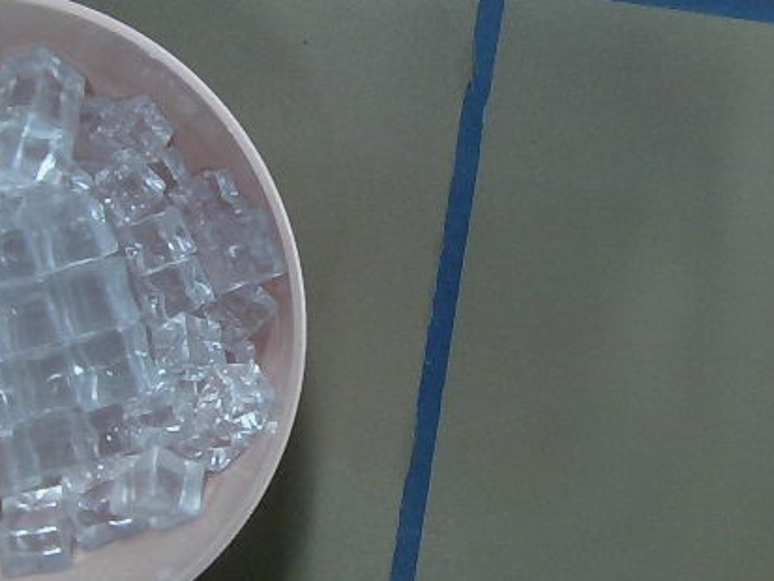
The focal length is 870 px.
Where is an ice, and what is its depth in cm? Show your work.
Location: (34, 535)
Edge pixels: (25, 493), (42, 572)
Size in pixels = √((42 − 25)² + (572 − 493)²) = 81 px
Real size ≈ 2.8 cm
Depth = focal length × real size / size in pixels = 870 × 2.8 / 81 = 30.1 cm
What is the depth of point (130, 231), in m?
0.301
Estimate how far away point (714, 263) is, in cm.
34.8
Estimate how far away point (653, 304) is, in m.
0.350
